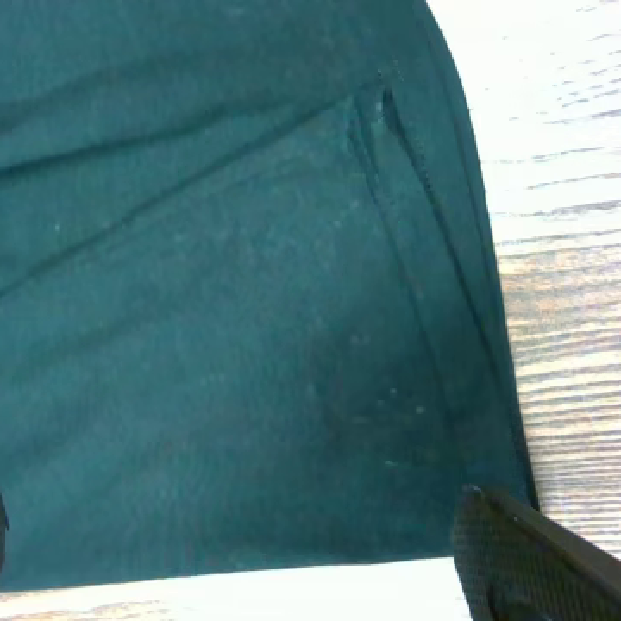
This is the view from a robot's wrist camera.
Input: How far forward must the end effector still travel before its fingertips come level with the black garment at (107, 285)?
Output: Roughly 15.3 cm.
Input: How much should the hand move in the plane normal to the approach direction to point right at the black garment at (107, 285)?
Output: Move the gripper 5.3 cm left and 2.1 cm down.
